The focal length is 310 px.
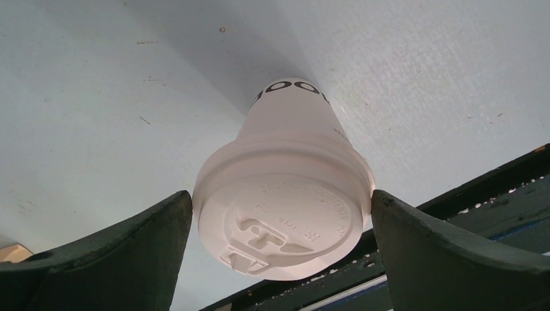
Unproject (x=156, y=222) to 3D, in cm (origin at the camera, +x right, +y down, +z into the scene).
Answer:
(-4.2, 2.4, 10.8)

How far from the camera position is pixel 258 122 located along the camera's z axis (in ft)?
0.56

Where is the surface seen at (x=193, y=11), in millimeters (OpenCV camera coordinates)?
(-57, -101, 216)

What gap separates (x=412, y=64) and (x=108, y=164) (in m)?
0.28

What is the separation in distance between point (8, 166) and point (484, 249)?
0.38 metres

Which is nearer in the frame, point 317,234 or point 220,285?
point 317,234

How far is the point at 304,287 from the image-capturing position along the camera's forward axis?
39.3 centimetres

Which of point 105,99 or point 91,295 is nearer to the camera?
point 91,295

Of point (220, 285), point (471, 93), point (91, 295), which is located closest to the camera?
point (91, 295)

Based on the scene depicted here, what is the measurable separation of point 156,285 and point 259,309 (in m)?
0.36

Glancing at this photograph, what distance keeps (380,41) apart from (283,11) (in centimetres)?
7.4

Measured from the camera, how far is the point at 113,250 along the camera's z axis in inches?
3.19

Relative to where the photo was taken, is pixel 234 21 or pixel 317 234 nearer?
pixel 317 234

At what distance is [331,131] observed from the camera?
159 millimetres

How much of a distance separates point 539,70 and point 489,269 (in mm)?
247

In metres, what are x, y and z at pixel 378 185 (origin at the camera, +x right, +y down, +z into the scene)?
(0.102, 0.030, 0.297)

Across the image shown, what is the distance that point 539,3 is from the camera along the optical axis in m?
0.20

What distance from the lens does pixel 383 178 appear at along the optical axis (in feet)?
0.95

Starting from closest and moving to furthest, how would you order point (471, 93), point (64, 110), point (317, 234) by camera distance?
point (317, 234)
point (471, 93)
point (64, 110)

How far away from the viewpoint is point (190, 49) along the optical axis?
0.23 m

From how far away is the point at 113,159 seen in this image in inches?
11.44

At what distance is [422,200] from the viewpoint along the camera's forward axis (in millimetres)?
306

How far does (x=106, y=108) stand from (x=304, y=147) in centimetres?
20.6
